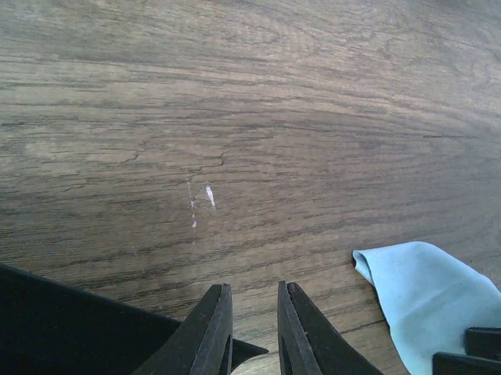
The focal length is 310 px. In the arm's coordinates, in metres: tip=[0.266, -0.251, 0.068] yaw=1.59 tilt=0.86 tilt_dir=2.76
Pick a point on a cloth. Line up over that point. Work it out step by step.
Cloth: pixel (434, 297)
Spot straight below the gripper: (205, 300)
Gap right in the picture ≈ 0.137 m
Gap up in the picture ≈ -0.001 m
Picture right, in the arm's axes = (cos(yaw), sin(yaw)) = (cos(1.59), sin(1.59)) = (-0.019, 1.000)
Picture up, in the arm's axes = (-sin(yaw), cos(yaw)) = (-1.000, -0.019)
Move = gap right × picture right + gap up × picture up = 0.137 × (-0.019, 1.000) + (-0.001) × (-1.000, -0.019) = (-0.002, 0.137) m
Goal = tip + move = (0.266, -0.251) + (-0.002, 0.137) = (0.264, -0.114) m
Length of the move = √((-0.002)² + 0.137²) = 0.137 m
Lined up to begin with (within 0.02 m)? 0.137 ≥ 0.02, so no
